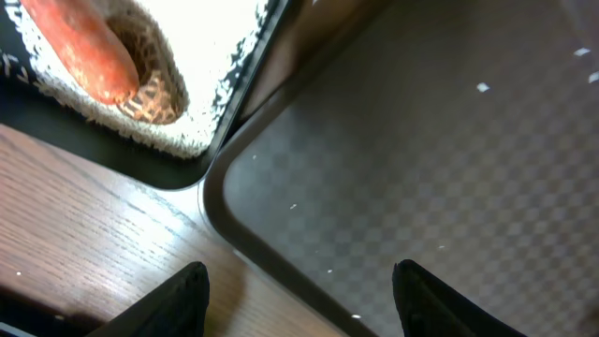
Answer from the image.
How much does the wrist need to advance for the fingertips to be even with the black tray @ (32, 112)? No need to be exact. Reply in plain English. Moving straight along its axis, the tool tip reaches the level of the black tray @ (32, 112) after 0.10 m.
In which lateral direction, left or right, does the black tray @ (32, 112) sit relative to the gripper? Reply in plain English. With respect to the fingers, the black tray @ (32, 112) is located on the left.
